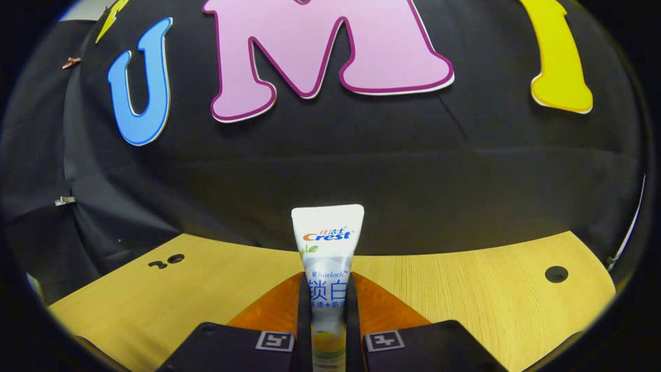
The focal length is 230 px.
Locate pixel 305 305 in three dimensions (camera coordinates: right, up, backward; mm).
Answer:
(-12, -69, -96)

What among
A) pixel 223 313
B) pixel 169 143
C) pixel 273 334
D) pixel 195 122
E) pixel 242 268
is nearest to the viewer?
pixel 273 334

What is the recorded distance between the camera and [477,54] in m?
0.201

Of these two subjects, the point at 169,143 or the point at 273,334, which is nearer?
the point at 273,334

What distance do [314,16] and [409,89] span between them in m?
0.174

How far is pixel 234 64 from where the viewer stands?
0.266m

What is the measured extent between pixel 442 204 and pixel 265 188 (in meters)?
0.303

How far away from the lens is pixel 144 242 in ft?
1.910

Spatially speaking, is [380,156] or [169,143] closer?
[380,156]

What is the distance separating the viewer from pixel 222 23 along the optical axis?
233 millimetres

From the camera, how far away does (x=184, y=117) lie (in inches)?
13.04

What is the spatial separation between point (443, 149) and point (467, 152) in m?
0.039

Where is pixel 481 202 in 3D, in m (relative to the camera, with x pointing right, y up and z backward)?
(0.248, -0.035, -0.305)

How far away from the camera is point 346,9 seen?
0.676 ft

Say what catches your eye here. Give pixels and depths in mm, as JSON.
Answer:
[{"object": "toothpaste tube", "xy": [328, 251], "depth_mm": 129}]

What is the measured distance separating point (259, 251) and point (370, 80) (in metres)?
0.481

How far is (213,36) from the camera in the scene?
0.803 feet

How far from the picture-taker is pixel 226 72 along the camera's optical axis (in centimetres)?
27.4
